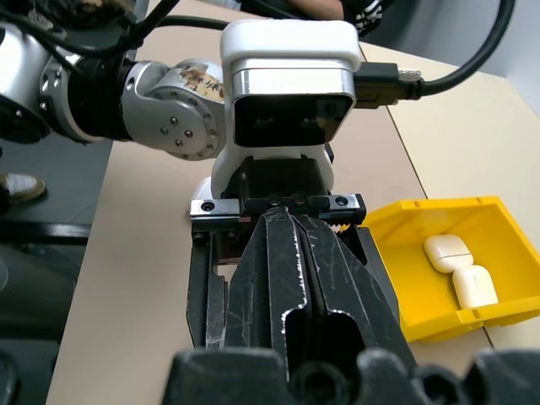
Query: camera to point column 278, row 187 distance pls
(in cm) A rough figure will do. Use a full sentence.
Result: In this image, the depth of point column 278, row 187 is roughly 14 cm.
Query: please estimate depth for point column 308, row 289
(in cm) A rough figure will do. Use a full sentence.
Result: Seen from the camera, point column 308, row 289 lies at a depth of 6 cm.
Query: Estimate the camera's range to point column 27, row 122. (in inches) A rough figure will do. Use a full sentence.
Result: The camera sees point column 27, row 122 at a depth of 9 in.
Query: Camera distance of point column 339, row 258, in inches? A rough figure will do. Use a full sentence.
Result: From where the picture was taken, point column 339, row 258 is about 3 in away.
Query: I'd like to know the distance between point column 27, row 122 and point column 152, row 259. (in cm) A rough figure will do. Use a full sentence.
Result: Taking depth into account, point column 27, row 122 and point column 152, row 259 are 14 cm apart.
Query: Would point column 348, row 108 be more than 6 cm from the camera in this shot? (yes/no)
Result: Yes
